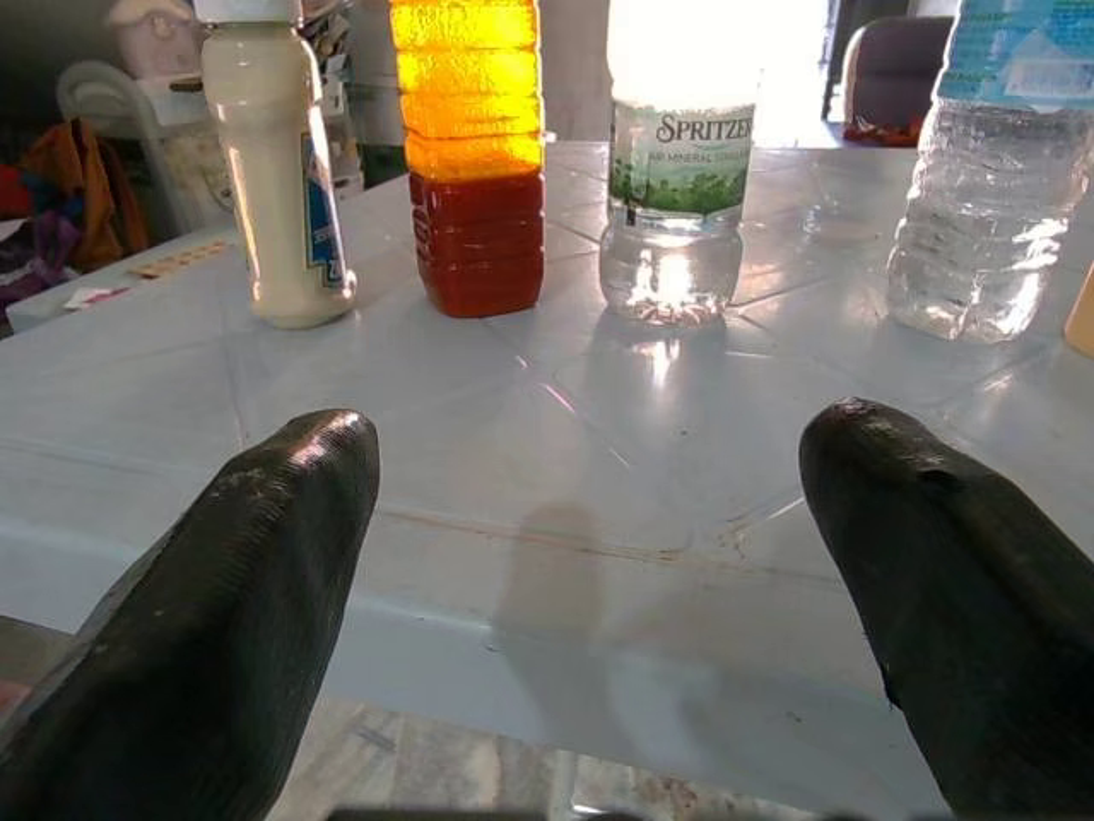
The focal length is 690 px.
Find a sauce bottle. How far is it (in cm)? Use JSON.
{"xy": [469, 52], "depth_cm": 26.9}
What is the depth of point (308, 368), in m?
0.28
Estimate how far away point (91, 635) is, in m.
0.06
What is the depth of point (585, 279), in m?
0.37
